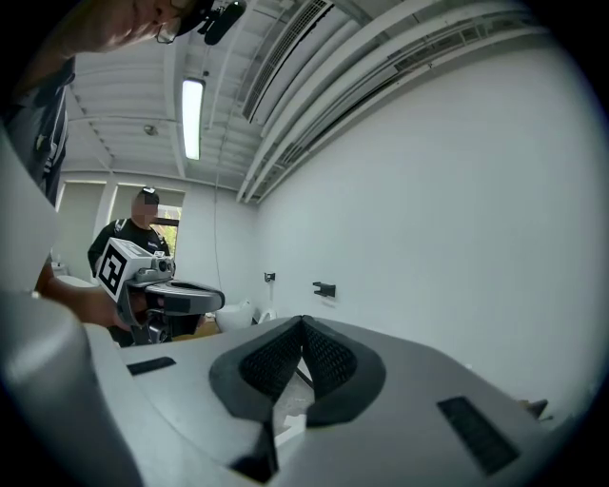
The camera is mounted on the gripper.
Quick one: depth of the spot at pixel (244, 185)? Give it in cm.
206.7 cm, roughly.

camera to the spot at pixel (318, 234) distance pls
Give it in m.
It's roughly 1.237 m from the lens.

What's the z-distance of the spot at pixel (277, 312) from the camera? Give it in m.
The spot at pixel (277, 312) sits about 1.743 m away.

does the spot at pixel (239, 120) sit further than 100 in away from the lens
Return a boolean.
false

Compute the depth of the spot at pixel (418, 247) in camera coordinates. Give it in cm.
I'd estimate 59.9 cm.

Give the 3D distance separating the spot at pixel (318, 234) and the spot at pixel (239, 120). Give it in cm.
157.8 cm or so.

